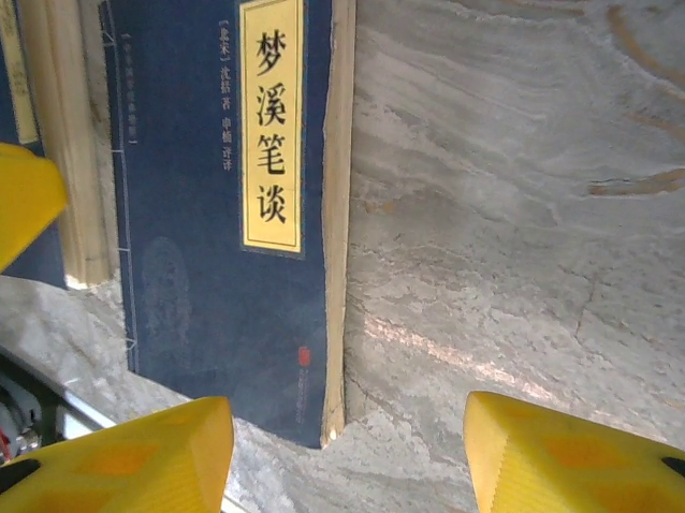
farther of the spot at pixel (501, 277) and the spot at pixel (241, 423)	The spot at pixel (241, 423)
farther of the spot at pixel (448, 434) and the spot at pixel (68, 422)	The spot at pixel (68, 422)
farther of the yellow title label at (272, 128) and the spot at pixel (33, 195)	The yellow title label at (272, 128)
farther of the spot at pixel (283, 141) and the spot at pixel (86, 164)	The spot at pixel (86, 164)
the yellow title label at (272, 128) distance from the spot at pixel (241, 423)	14.3 cm
